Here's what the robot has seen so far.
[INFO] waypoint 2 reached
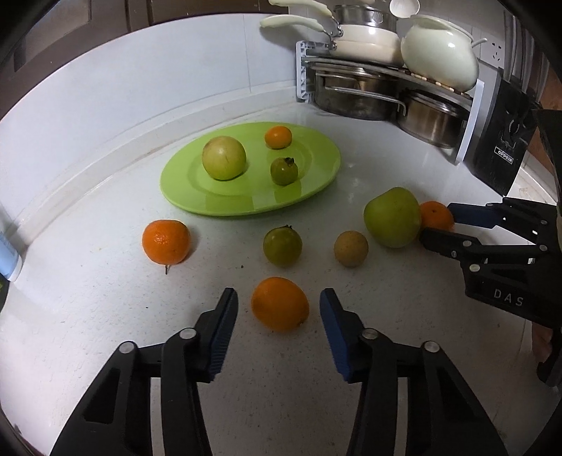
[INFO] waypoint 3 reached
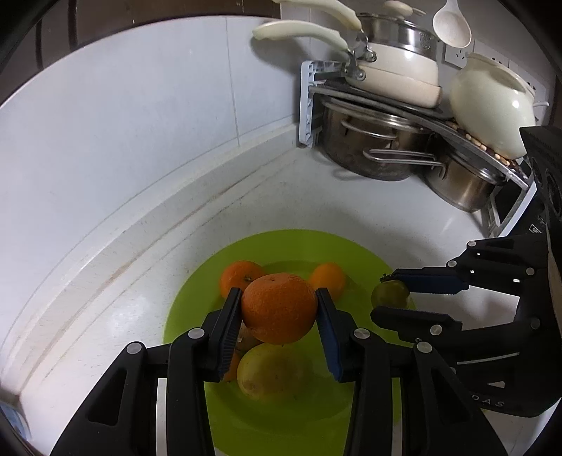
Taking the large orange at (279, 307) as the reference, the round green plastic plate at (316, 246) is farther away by 0.12 m.
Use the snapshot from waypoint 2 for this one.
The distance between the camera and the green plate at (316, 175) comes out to 0.21 m.
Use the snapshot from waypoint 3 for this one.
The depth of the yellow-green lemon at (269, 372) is 0.11 m.
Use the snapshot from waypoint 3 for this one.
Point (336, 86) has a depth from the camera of 0.27 m.
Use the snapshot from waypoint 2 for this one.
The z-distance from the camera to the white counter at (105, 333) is 0.12 m.
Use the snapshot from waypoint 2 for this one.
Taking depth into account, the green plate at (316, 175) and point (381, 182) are 0.09 m apart.
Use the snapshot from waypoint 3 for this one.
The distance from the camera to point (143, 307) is 0.19 m.
